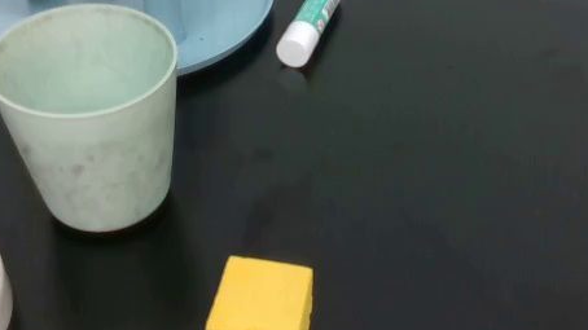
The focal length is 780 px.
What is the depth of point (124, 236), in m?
0.350
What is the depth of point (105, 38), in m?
0.349
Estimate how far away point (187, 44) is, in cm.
45.2
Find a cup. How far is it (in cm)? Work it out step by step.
Pixel: (80, 77)
Edges: (54, 9), (152, 210)
Size in pixels = √((152 - 54)² + (210 - 9)²) = 224 px
Physical size ≈ 9.8 cm
Depth = focal length × physical size / size in pixels = 780 × 9.8 / 224 = 34.1 cm
